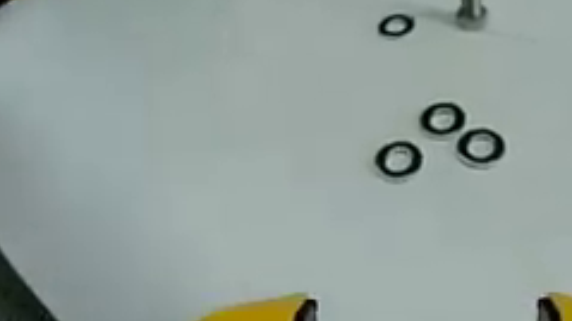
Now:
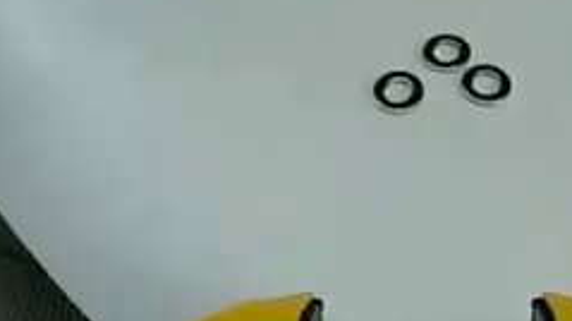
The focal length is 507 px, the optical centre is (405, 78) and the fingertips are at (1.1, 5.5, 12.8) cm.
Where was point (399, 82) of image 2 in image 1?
[399, 152]
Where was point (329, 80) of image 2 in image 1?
[332, 154]
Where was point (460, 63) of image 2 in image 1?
[456, 129]
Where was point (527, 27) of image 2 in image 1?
[520, 88]
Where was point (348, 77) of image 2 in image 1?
[349, 151]
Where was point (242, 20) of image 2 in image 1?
[248, 102]
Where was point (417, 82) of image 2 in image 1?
[416, 151]
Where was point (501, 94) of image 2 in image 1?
[495, 156]
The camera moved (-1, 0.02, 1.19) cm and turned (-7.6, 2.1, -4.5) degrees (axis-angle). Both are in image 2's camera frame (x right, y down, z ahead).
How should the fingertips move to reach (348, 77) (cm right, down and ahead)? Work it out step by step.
Match in image 1: (349, 151)
Lens distortion: small
Without the rotation = (349, 151) rotated by (7.6, -2.1, 4.5) degrees = (328, 78)
Parallax in x = 328 - 348 = -20 px
Pixels from centre = 328 - 405 = -77 px
Depth = (focal length × move right - pixels from centre × move ahead) / parallax = (507 × (-1) - (-77) × 1.19) / (-20) = (-507 - (-91.63)) / (-20) = -415.37 / (-20) = 20.8 cm
Right of the camera = (x - centre x) × depth / focal length = (348 - 405) × 20.8 / 507 = -2.3 cm
Down from the camera = (y - centre y) × depth / focal length = (77 - 78) × 20.8 / 507 = 0.0 cm
Offset = (right, down, depth) - fingertips = (-2.3, 0.0, 20.8) - (1.1, 5.5, 12.8) = (-3.4, -5.5, 8.0) cm
Between the fingers? no
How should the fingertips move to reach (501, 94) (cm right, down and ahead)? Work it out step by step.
Match in image 1: (495, 156)
Lens distortion: small
Without the rotation = (495, 156) rotated by (7.6, -2.1, 4.5) degrees = (471, 94)
Parallax in x = 471 - 501 = -30 px
Pixels from centre = 471 - 405 = 66 px
Depth = (focal length × move right - pixels from centre × move ahead) / parallax = (507 × (-1) - 66 × 1.19) / (-30) = (-507 - 78.54) / (-30) = -585.54 / (-30) = 19.5 cm
Right of the camera = (x - centre x) × depth / focal length = (501 - 405) × 19.5 / 507 = 3.7 cm
Down from the camera = (y - centre y) × depth / focal length = (94 - 78) × 19.5 / 507 = 0.6 cm
Offset = (right, down, depth) - fingertips = (3.7, 0.6, 19.5) - (1.1, 5.5, 12.8) = (2.6, -4.9, 6.7) cm
Between the fingers? no
